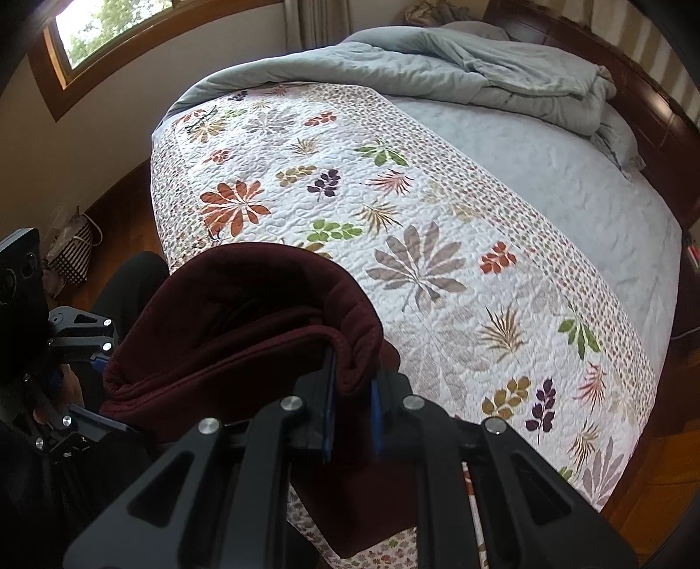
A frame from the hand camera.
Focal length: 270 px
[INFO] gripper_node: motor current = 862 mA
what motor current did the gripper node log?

862 mA

How far into the scene is pixel (333, 139), counting from the camera?

about 619 mm

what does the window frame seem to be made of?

The window frame looks like it's made of wood.

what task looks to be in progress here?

A gripper is handling a dark maroon garment, possibly to fold it or lay it out.

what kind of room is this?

a bedroom

